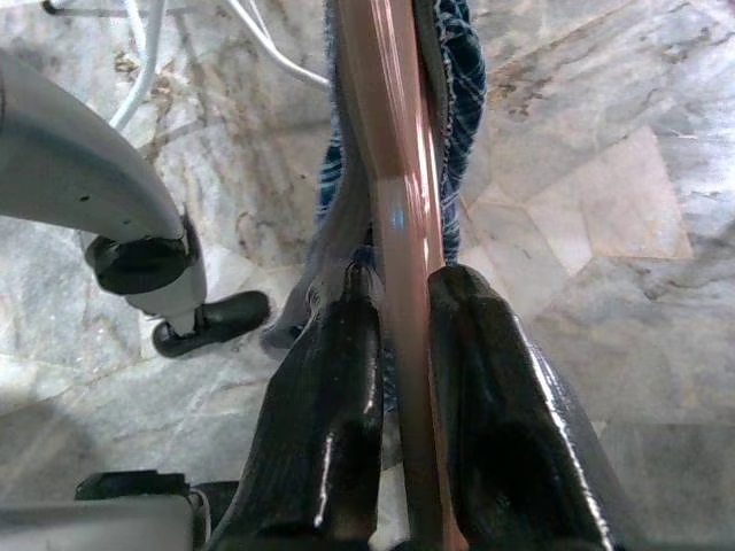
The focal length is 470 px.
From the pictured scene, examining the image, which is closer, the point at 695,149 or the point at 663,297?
the point at 663,297

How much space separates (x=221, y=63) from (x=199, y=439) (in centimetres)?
76.9

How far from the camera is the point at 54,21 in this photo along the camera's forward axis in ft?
3.39

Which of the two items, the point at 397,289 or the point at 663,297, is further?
the point at 663,297

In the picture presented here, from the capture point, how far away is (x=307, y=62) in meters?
1.02

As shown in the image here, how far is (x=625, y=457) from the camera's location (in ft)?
2.39

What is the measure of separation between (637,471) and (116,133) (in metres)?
0.82

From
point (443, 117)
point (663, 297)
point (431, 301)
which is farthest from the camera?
point (663, 297)

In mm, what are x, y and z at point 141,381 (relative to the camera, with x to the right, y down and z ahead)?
(-349, 172, 721)

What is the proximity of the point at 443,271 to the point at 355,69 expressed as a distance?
0.140 ft

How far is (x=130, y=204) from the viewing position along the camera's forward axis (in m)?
0.36

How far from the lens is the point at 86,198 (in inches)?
12.79

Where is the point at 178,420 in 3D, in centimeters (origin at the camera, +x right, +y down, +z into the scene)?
(-28.4, 22.6, 70.1)

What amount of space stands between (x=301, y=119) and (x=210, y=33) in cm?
32.5

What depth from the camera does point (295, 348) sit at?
0.254ft

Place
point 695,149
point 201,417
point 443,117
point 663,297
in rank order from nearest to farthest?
point 443,117
point 201,417
point 663,297
point 695,149

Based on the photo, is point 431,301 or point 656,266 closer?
point 431,301

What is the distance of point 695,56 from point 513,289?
0.81 meters

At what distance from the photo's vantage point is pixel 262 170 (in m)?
0.90

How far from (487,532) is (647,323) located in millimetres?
897

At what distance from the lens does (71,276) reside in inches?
30.91

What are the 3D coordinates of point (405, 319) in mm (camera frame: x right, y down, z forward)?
(7, 9, 86)

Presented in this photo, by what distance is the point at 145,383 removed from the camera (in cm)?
72.0
